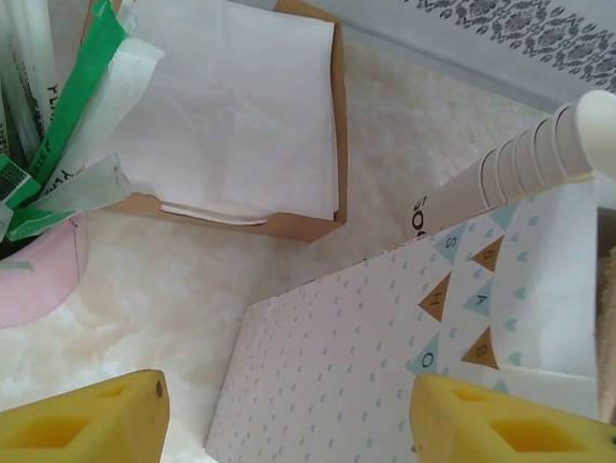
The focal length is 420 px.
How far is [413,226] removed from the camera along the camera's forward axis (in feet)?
1.399

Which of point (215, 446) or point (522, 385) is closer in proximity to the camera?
point (522, 385)

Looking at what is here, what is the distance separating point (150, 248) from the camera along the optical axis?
32.0 centimetres

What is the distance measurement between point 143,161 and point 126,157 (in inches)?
0.46

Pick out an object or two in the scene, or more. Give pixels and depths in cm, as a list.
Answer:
- pink holder (15,284): 17.7 cm

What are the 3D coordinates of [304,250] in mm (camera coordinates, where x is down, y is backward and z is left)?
(17, -381, 4)

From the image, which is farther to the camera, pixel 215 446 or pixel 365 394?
pixel 215 446

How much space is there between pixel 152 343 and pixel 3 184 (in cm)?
22.7

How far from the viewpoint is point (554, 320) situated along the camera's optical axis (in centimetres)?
11.0

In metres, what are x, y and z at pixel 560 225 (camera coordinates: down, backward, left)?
(-0.002, -0.119, -0.070)

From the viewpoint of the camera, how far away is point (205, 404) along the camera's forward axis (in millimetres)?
306

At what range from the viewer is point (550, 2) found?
1.655ft

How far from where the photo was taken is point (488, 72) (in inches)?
23.89

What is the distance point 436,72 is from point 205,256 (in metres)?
0.387

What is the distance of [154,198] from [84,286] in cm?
8.4

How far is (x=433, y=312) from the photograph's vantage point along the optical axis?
137 mm

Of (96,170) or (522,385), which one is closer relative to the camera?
(522,385)

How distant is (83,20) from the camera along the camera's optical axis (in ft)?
1.142
